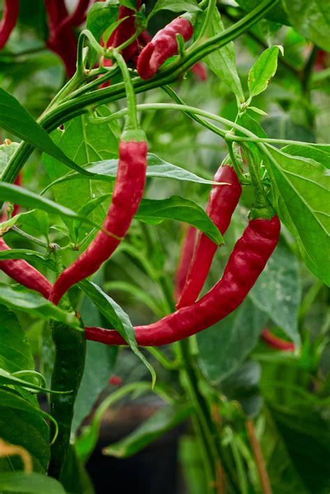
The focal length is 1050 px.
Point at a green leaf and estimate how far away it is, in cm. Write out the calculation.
Location: (152, 172)
Endpoints: (44, 189), (214, 182)
Size in pixels = √((214 − 44)² + (189 − 182)²) = 170 px
Actual size ≈ 10.8 cm
Depth = focal length × actual size ÷ size in pixels = 1050 × 10.8 ÷ 170 = 66.7 cm
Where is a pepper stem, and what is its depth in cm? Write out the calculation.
Location: (131, 103)
Endpoints: (116, 50), (136, 140)
Size in pixels = √((136 − 116)² + (140 − 50)²) = 92 px
Actual size ≈ 5.3 cm
Depth = focal length × actual size ÷ size in pixels = 1050 × 5.3 ÷ 92 = 60.5 cm
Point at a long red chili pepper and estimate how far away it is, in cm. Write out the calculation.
Location: (216, 297)
Endpoints: (107, 343), (278, 235)
Size in pixels = √((278 − 107)² + (343 − 235)²) = 202 px
Actual size ≈ 13.4 cm
Depth = focal length × actual size ÷ size in pixels = 1050 × 13.4 ÷ 202 = 69.7 cm
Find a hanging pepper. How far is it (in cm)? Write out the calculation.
Location: (119, 199)
Endpoints: (56, 303), (123, 59)
Size in pixels = √((123 − 56)² + (303 − 59)²) = 253 px
Actual size ≈ 14.7 cm
Depth = focal length × actual size ÷ size in pixels = 1050 × 14.7 ÷ 253 = 61.0 cm
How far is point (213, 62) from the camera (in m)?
0.727
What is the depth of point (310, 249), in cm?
69.6
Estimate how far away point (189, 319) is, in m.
0.698
